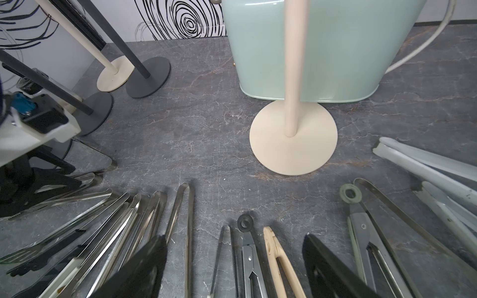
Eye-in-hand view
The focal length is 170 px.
axial distance tip to the pale green toaster (millimetres) ... 151
required lateral move for the pale green toaster ... right
